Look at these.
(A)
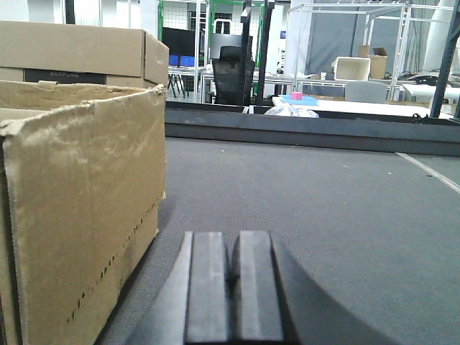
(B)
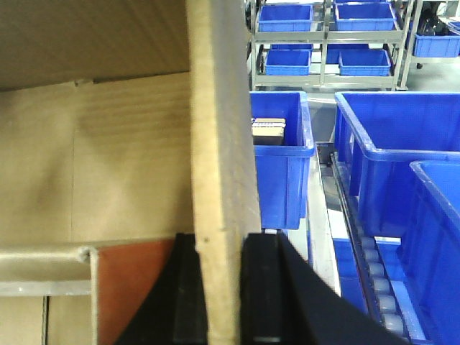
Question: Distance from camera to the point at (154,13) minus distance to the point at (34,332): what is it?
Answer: -6.5 centimeters.

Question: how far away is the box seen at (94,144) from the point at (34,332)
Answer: 15.1 centimeters.

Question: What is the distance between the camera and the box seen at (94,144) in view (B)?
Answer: 28.5 centimeters.

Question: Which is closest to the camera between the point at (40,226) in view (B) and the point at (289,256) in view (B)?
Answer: The point at (289,256) in view (B).

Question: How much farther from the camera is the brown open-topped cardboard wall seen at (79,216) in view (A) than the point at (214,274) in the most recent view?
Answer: 15.3 centimeters.

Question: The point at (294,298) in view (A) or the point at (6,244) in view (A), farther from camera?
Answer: The point at (6,244) in view (A).

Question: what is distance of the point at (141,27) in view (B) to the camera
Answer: 22.8 centimeters.

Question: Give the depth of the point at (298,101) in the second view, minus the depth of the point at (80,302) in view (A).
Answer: 69.1 centimeters.

